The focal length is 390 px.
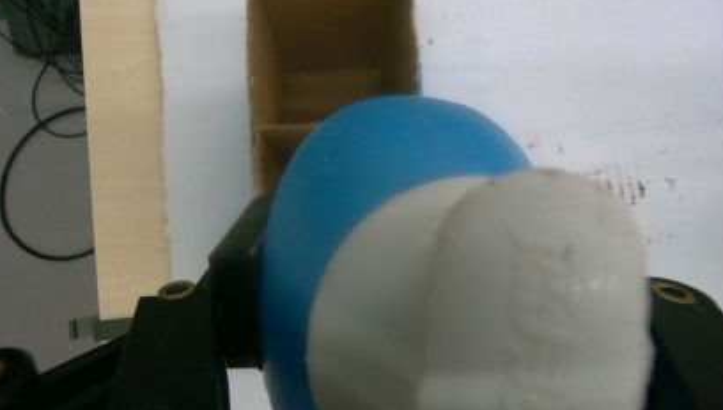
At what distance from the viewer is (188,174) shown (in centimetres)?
38.5

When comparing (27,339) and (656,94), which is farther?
(27,339)

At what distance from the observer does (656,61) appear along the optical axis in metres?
0.407

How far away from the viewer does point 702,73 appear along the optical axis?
0.409 meters

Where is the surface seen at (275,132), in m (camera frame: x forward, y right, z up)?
(0.223, -0.050, 0.042)

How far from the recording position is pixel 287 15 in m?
0.286

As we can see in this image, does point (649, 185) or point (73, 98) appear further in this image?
point (73, 98)

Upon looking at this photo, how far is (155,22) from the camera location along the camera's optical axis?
0.396 metres

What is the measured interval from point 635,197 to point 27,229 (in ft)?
4.437

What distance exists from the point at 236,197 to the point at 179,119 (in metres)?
0.099

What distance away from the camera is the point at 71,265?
1.035 meters

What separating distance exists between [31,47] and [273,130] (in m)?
1.246

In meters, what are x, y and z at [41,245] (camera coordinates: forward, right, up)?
(1.033, -0.869, -0.111)

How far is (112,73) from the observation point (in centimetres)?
39.6

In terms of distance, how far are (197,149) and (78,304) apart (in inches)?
37.05

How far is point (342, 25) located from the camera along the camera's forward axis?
30.8 cm

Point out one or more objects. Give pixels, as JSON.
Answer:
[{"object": "bottle", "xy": [374, 169]}, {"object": "white cap", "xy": [479, 299]}]
